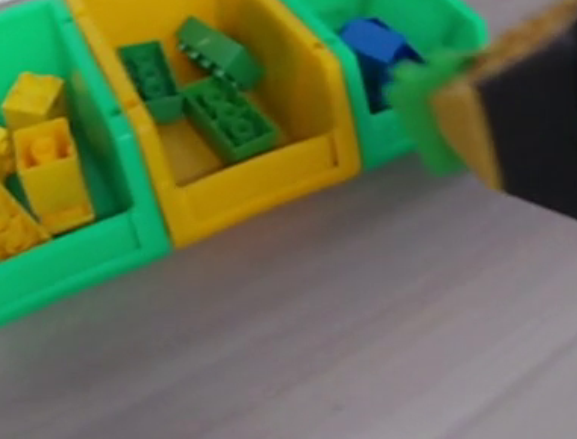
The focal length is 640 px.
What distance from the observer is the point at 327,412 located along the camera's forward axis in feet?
1.03

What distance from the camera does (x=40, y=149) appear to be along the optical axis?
0.32 meters

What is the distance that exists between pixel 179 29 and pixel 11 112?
135 millimetres

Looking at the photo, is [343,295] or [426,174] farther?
[426,174]

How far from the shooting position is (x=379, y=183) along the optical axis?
404 millimetres

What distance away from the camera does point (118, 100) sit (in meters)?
0.31

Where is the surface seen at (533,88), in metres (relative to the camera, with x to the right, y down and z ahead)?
(0.067, -0.035, 0.161)

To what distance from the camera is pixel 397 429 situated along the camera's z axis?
310mm

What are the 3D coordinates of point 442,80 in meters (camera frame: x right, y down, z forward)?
(0.052, -0.046, 0.203)

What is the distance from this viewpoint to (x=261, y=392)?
31.5cm

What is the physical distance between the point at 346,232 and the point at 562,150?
219 mm

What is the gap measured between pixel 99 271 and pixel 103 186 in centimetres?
8.1

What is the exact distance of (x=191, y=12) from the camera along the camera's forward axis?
425mm

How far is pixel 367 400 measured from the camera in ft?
1.04

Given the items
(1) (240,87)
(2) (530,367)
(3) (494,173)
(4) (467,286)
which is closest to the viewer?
(3) (494,173)

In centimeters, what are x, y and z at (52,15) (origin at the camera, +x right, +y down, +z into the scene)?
(-14.6, -12.6, 36.0)

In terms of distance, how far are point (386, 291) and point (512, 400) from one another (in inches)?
3.82

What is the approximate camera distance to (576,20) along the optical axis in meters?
0.15

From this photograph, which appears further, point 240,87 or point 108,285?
point 240,87

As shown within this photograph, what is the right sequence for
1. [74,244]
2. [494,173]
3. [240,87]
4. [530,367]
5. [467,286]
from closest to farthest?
[494,173]
[74,244]
[530,367]
[467,286]
[240,87]

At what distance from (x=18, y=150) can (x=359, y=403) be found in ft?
0.73

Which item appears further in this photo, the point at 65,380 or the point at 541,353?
the point at 541,353
